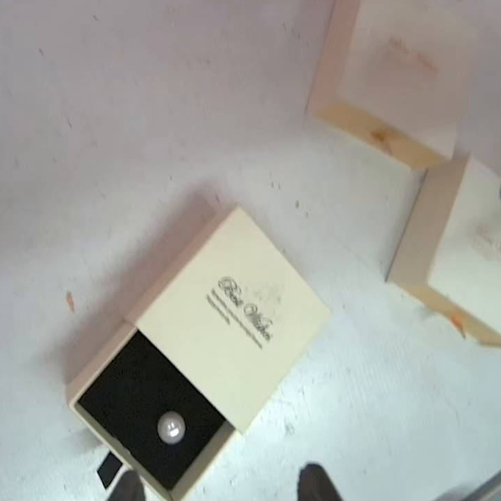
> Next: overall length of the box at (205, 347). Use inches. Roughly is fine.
around 5 in
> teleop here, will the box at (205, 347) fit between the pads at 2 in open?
no
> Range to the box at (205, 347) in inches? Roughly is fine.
around 9 in
